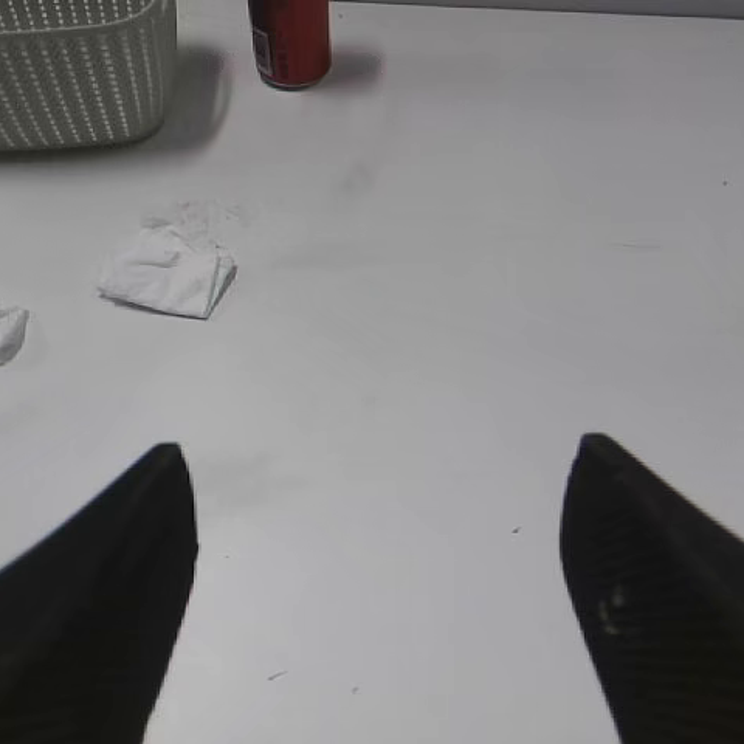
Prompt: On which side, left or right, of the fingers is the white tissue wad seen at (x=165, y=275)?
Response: left

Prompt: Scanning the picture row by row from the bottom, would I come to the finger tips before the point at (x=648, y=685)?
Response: no

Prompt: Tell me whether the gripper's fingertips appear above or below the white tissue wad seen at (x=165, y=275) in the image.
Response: below

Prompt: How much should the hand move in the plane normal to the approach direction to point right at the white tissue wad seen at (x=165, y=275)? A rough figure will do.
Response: 5 in left, 3 in down

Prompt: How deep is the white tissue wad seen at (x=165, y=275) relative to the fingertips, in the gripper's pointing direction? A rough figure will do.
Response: 12 in

